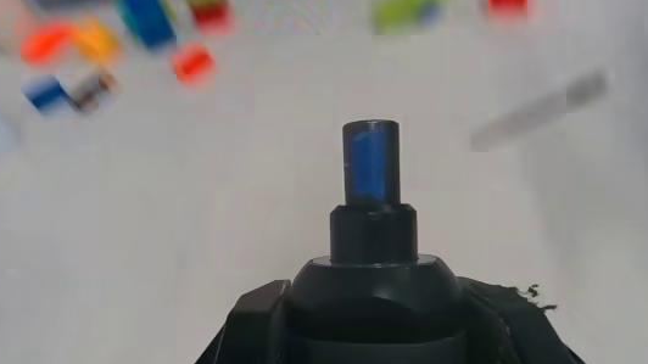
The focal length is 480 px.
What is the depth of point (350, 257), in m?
0.09
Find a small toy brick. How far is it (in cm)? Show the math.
Pixel: (193, 63)
Edges: (176, 71), (210, 54)
Span in pixels = sqrt((210 - 176)^2 + (71 - 54)^2) = 38 px
Real span ≈ 3.8 cm
Distance = focal length * real span / span in pixels = 480 * 3.8 / 38 = 48.0 cm
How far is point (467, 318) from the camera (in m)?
0.09
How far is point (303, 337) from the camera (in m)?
0.09
